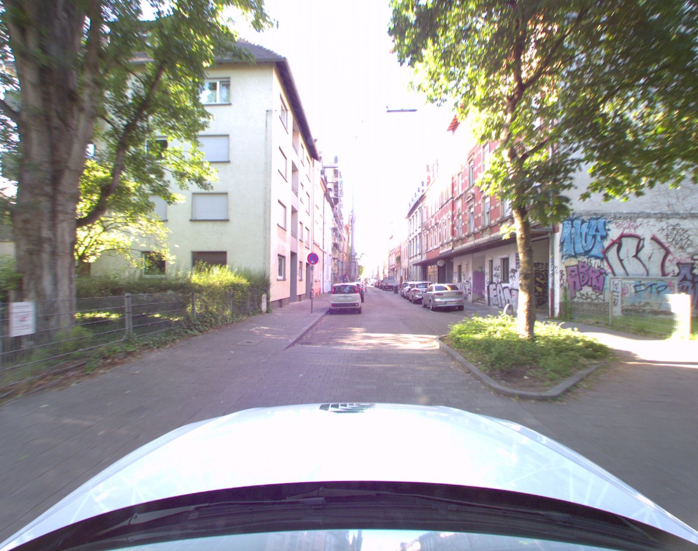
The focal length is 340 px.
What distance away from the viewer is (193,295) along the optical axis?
8886mm

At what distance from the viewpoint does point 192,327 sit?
865 cm

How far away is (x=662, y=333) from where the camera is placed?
9.20 meters

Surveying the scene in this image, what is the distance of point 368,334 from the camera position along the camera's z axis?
10.2 metres

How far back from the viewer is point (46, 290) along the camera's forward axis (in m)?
5.81

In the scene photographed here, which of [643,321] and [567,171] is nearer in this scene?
[567,171]

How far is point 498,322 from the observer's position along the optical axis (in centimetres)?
870

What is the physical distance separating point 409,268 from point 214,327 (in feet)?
157

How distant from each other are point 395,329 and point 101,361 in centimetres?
782

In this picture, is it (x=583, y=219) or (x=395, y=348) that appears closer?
(x=395, y=348)

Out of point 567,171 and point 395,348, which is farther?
point 395,348

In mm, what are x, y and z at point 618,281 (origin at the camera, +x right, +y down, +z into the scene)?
(10112, 222, 13033)

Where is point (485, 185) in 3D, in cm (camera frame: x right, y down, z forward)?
(328, -215, 831)

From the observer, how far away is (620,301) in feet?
42.5

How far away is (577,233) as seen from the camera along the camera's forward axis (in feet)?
44.2

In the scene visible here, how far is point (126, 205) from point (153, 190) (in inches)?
76.4

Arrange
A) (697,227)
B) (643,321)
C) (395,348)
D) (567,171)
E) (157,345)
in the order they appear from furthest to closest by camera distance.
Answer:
1. (697,227)
2. (643,321)
3. (395,348)
4. (157,345)
5. (567,171)

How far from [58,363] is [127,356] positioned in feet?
3.42

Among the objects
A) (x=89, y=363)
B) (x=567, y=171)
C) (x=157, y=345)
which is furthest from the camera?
(x=157, y=345)

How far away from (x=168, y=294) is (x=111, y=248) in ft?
24.6

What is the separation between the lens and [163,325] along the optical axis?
7955mm

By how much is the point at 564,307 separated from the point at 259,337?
11.6m

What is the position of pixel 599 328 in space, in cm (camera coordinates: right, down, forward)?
(780, 164, 1085)
